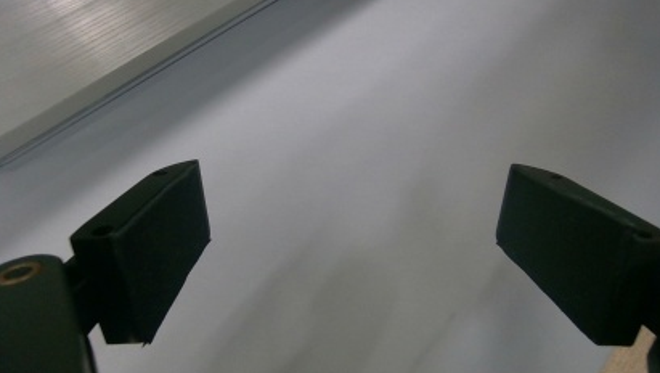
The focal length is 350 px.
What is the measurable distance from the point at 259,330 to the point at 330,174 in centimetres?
7.2

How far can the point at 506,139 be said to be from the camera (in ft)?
0.552

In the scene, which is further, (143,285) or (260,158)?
(260,158)

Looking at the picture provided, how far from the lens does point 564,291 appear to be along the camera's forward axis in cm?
8.0

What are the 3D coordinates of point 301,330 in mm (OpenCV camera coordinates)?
(-10, 52, 125)

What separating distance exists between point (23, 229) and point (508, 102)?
0.236 metres

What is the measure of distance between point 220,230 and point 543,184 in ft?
0.387

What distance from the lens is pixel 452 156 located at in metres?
0.163

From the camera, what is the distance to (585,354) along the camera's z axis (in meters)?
0.119

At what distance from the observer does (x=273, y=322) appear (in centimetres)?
12.7

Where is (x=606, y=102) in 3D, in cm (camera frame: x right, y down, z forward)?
(14.3, -4.4, 17.9)

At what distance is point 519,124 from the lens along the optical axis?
0.173m

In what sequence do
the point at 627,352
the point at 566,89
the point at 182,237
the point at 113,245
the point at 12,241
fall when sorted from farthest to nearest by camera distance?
the point at 566,89, the point at 12,241, the point at 627,352, the point at 182,237, the point at 113,245

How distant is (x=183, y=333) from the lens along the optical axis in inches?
4.96

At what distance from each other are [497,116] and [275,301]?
0.138m

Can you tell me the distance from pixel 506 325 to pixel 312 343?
0.070 meters

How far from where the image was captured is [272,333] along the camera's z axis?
4.93 inches

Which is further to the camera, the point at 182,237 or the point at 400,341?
the point at 400,341

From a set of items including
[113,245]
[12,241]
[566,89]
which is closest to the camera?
[113,245]

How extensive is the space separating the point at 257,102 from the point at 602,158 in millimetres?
170

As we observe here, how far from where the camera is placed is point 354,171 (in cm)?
16.1

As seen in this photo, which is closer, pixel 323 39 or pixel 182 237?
pixel 182 237

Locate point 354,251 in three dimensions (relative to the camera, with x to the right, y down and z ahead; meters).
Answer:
(0.010, 0.026, 0.141)
